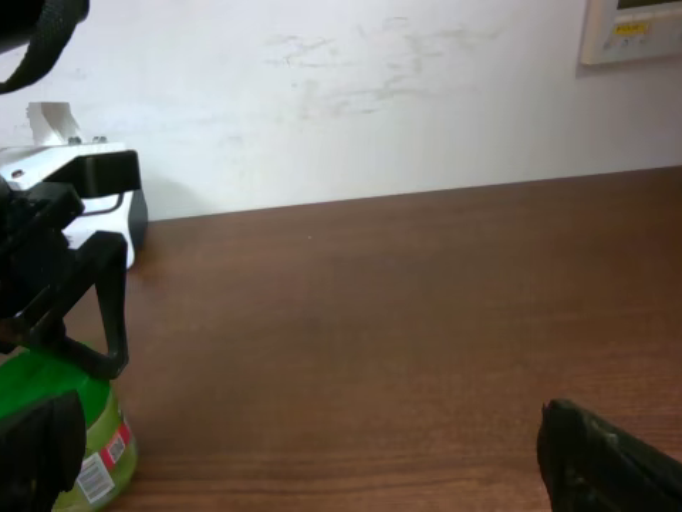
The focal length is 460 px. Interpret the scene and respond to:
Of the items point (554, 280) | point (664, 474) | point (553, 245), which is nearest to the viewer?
point (664, 474)

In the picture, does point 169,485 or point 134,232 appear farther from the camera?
point 134,232

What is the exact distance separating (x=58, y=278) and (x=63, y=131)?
17.62 inches

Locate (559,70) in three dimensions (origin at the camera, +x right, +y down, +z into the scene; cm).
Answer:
(25.9, -22.2, 57.3)

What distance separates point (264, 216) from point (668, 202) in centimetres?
47.8

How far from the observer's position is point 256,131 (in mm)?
577

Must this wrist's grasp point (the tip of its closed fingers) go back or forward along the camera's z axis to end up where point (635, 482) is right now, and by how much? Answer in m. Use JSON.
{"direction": "back", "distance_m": 0.023}

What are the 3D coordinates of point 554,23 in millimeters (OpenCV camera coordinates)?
(242, -265, 545)

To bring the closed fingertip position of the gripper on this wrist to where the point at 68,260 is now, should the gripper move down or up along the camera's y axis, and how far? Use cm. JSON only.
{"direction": "up", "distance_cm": 3.2}

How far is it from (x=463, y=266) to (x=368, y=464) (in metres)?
0.243

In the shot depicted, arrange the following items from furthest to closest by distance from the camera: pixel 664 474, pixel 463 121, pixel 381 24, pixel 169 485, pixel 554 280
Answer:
pixel 463 121 > pixel 381 24 > pixel 554 280 > pixel 169 485 > pixel 664 474

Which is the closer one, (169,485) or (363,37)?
(169,485)

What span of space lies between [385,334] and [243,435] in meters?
0.142

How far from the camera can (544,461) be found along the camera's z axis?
9.6cm

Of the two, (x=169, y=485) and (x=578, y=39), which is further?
(x=578, y=39)

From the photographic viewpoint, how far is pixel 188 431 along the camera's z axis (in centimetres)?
30.7

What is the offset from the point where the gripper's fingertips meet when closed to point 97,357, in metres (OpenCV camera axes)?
(-0.114, 0.017, 0.127)

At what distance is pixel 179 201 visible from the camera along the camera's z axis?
615 mm

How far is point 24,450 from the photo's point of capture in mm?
72

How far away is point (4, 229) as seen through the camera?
0.182 meters

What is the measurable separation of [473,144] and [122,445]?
0.528m

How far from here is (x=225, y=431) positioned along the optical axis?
30.6 centimetres

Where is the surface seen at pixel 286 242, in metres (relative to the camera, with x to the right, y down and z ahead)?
(-0.065, -0.016, 0.541)

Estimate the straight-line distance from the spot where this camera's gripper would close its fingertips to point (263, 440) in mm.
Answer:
225

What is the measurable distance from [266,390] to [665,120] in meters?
0.606

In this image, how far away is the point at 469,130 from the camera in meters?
0.601

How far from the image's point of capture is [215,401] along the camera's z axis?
32.9cm
